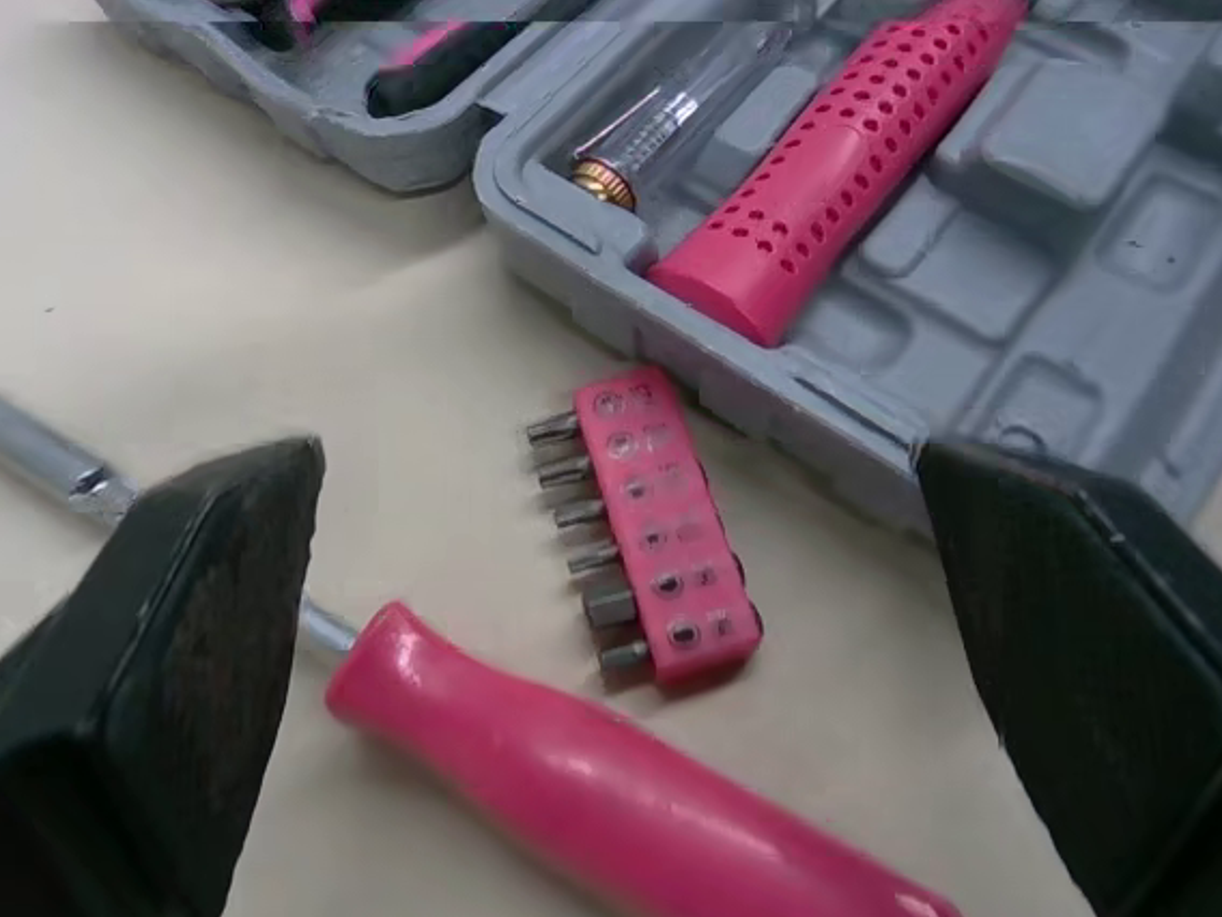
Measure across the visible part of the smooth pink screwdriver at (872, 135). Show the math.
Real span: about 2.2 cm
Endpoints: (824, 90), (911, 171)
Span in the image = sqrt((911 - 824)^2 + (171 - 90)^2) = 119 px
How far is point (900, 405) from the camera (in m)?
0.126
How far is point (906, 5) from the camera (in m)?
0.174
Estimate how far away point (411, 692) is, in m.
0.121
